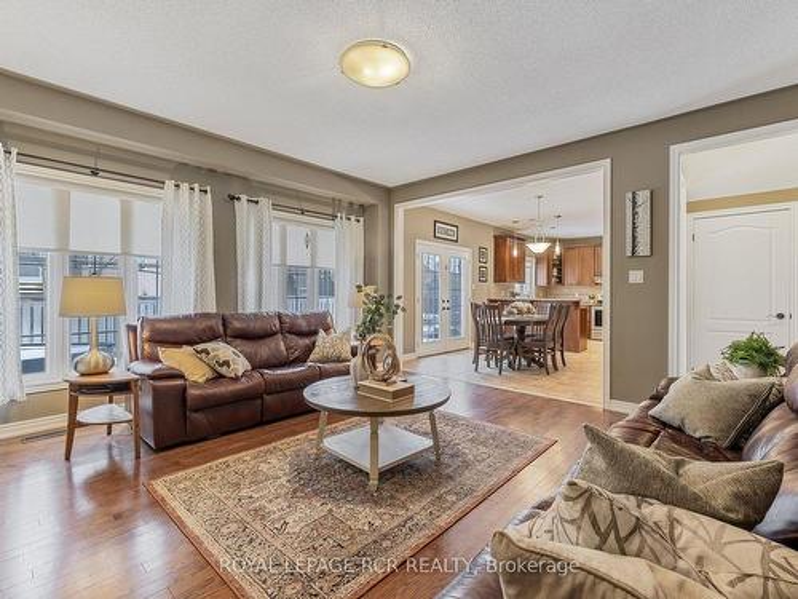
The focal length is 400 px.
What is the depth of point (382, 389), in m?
2.469
